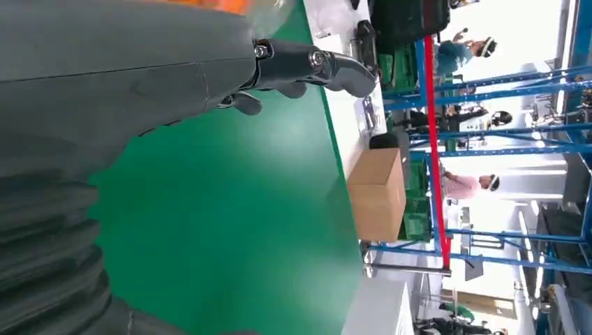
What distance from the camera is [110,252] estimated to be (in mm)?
286

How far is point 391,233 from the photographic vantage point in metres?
0.858

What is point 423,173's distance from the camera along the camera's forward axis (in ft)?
8.401

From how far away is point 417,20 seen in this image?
5.497 ft

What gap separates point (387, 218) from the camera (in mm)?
834

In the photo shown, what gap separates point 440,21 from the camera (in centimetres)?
170.6

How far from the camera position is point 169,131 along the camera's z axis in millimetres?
354

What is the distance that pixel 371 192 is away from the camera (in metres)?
0.814

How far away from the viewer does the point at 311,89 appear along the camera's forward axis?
0.654 meters
